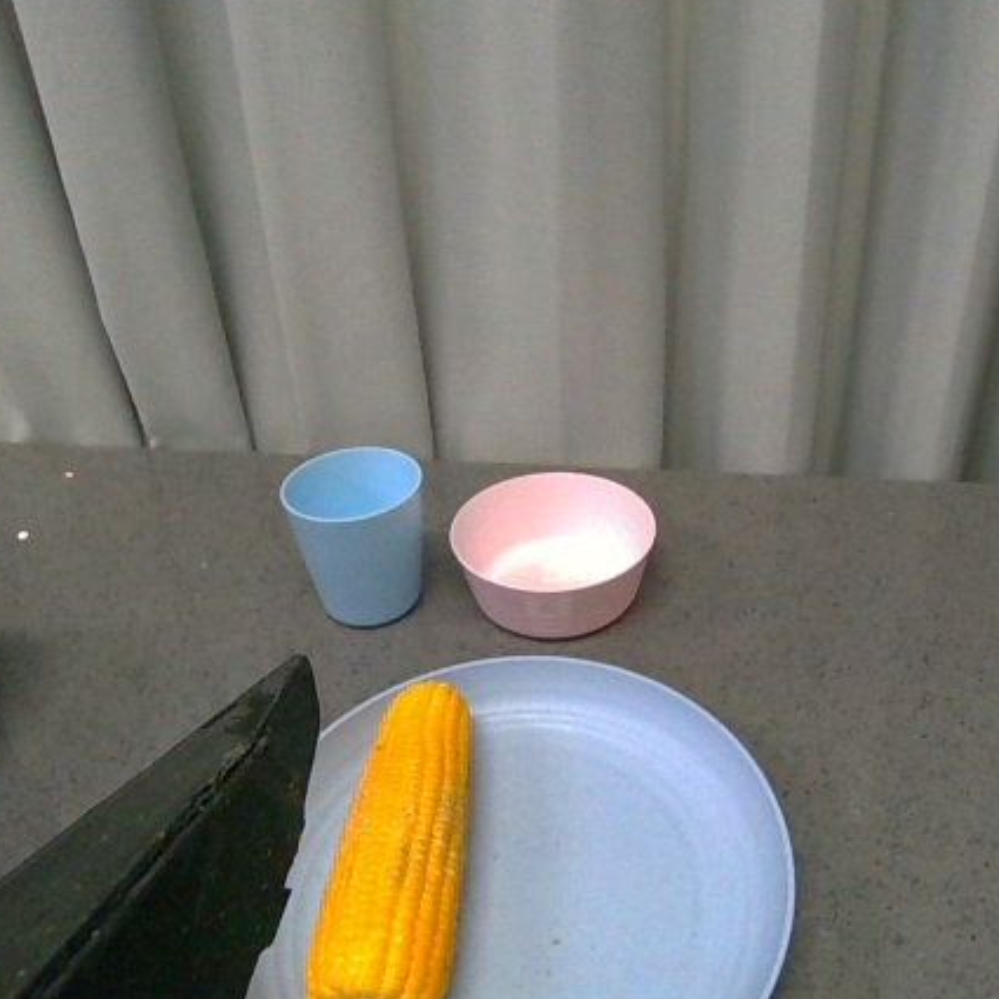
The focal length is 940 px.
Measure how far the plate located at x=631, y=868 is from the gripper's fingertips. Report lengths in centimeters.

That's about 32.6 centimeters.

